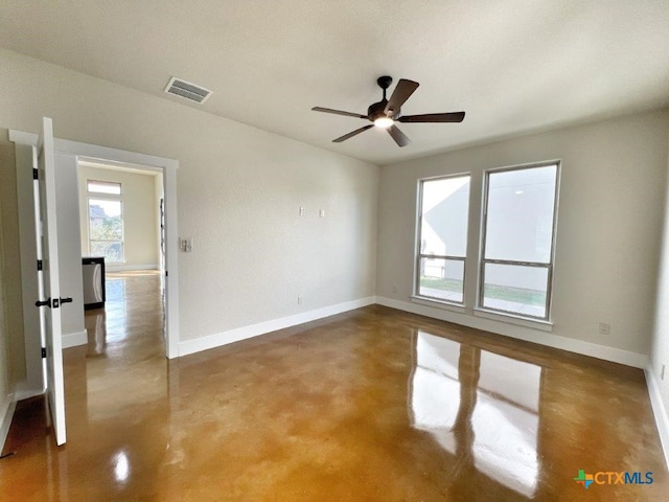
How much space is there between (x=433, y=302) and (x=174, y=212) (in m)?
4.11

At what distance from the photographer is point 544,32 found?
184 cm

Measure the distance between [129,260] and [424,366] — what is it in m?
10.0

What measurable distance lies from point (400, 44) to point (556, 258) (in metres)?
3.28

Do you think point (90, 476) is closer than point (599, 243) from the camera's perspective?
Yes

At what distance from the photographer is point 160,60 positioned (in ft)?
7.32

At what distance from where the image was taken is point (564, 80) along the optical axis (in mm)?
2383

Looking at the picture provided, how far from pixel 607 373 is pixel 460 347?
141 centimetres

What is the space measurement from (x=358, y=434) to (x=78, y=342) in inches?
144

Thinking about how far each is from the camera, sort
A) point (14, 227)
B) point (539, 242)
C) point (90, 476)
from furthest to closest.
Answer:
point (539, 242) → point (14, 227) → point (90, 476)

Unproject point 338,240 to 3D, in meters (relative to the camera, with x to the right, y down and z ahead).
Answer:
(0.07, -0.20, 4.94)

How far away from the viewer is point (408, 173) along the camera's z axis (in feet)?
16.8

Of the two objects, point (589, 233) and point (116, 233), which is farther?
point (116, 233)

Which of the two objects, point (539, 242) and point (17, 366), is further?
point (539, 242)

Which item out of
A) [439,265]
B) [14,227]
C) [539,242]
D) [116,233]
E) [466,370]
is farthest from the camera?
[116,233]

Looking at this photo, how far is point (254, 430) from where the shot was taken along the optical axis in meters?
1.99

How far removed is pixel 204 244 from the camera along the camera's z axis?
327cm

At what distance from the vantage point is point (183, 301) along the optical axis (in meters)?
3.14

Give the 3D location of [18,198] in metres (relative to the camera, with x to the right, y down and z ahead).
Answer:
(-2.57, -0.43, 2.25)

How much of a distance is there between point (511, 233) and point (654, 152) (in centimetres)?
158

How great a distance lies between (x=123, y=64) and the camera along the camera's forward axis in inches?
90.3

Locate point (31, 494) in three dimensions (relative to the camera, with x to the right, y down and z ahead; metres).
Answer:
(-1.60, 1.28, 1.46)

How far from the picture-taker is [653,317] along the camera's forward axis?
2896mm
